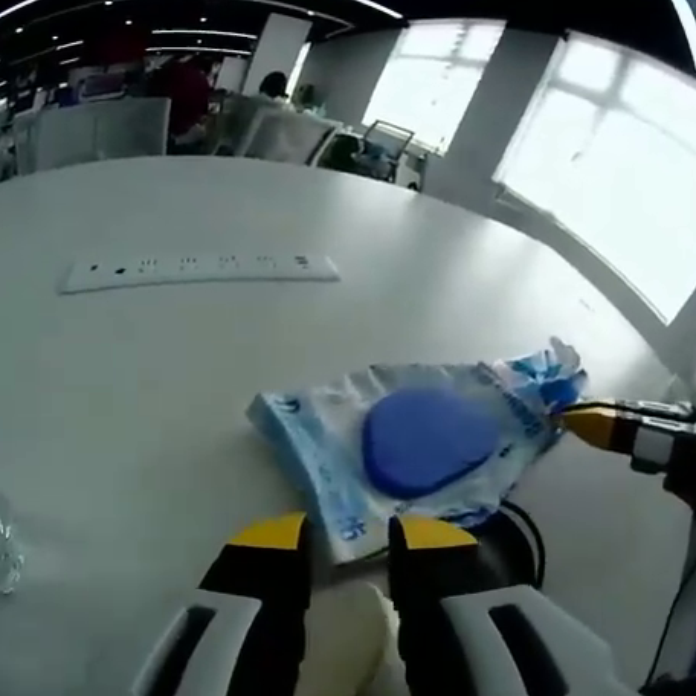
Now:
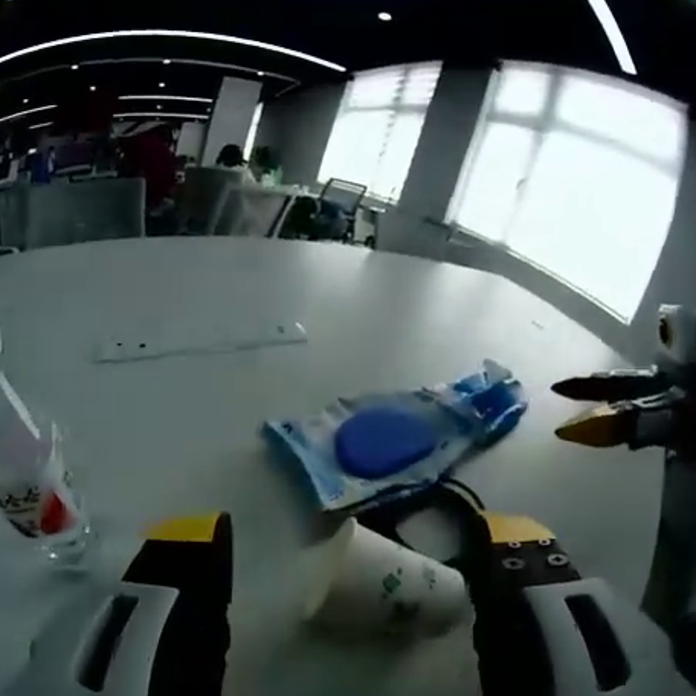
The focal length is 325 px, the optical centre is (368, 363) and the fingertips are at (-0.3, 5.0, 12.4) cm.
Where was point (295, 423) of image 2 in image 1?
[305, 399]
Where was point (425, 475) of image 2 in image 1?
[481, 498]
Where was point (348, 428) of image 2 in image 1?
[382, 412]
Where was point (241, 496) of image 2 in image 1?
[217, 507]
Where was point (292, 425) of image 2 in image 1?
[300, 401]
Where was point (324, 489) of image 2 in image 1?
[336, 518]
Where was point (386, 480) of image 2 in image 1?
[429, 502]
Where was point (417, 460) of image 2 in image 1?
[470, 472]
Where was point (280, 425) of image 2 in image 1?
[282, 400]
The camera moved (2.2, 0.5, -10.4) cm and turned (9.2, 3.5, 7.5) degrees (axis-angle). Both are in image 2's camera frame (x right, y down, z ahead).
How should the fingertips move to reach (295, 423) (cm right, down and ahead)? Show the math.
Same point in image 1: (305, 399)
Lens distortion: small
Corrected for the turn = (305, 399) rotated by (-9.2, -3.5, -7.5) degrees = (291, 464)
Parallax in y = 464 - 423 = 41 px
Pixels from centre = 464 - 363 = 101 px
Depth = (focal length * move down - pixels from centre * move ahead) / parallax = (325 * 0.5 - 101 * (-10.4)) / 41 = (162.5 - (-1050.4)) / 41 = 1212.9 / 41 = 29.6 cm
Right of the camera ≈ -6.8 cm
Down from the camera ≈ 5.6 cm
From the fingertips = (right, down, depth) - fingertips = (-6.8, 5.6, 29.6) - (-0.3, 5.0, 12.4) = (-6.5, 0.6, 17.2) cm
Between the fingers? no
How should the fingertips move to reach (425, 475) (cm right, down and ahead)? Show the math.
Same point in image 1: (481, 498)
Lens distortion: large, but it has little effect on this depth
Corrected for the turn = (481, 498) rotated by (-9.2, -3.5, -7.5) degrees = (488, 544)
Parallax in y = 544 - 475 = 69 px
Pixels from centre = 544 - 363 = 181 px
Depth = (focal length * move down - pixels from centre * move ahead) / parallax = (325 * 0.5 - 181 * (-10.4)) / 69 = (162.5 - (-1882.4)) / 69 = 2044.9 / 69 = 29.6 cm
Right of the camera ≈ 5.5 cm
Down from the camera ≈ 10.7 cm
From the fingertips = (right, down, depth) - fingertips = (5.5, 10.7, 29.6) - (-0.3, 5.0, 12.4) = (5.8, 5.7, 17.2) cm
Between the fingers? no
